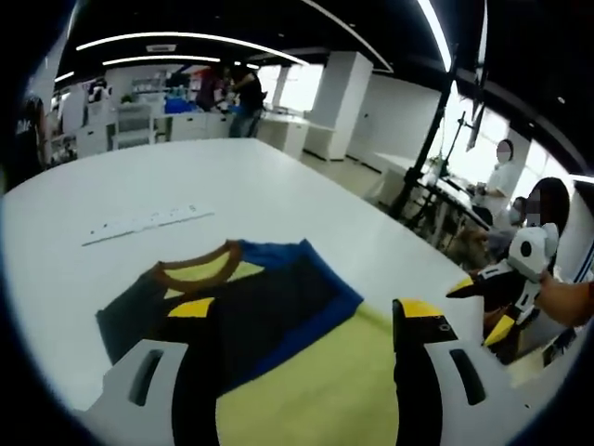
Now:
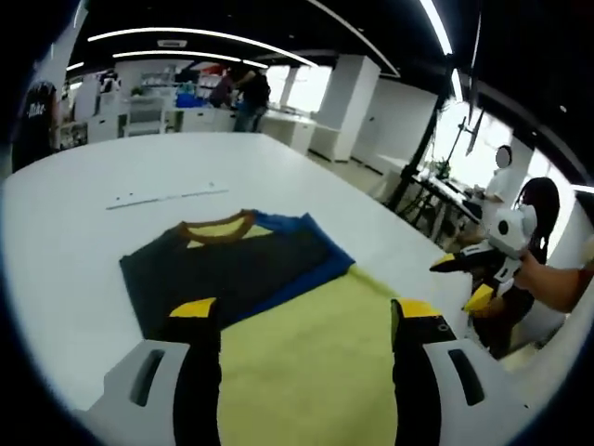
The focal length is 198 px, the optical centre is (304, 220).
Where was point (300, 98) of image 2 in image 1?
[292, 97]
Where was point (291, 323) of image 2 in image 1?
[292, 386]
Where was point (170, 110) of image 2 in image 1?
[158, 116]
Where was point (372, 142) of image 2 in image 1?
[367, 139]
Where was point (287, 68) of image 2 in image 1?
[278, 67]
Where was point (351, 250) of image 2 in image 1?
[357, 282]
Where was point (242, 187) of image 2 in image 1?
[228, 208]
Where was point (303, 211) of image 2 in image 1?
[299, 236]
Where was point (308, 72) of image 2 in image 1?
[300, 70]
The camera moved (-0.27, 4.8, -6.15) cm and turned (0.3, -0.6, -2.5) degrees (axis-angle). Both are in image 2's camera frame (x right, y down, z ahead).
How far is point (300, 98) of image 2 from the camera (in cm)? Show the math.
Match in image 1: (292, 97)
Lens distortion: too large to triangulate
Estimated depth ≈ 458.3 cm
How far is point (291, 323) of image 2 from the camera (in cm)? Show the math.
Match in image 1: (292, 386)
Lens distortion: too large to triangulate
Estimated depth ≈ 21.0 cm
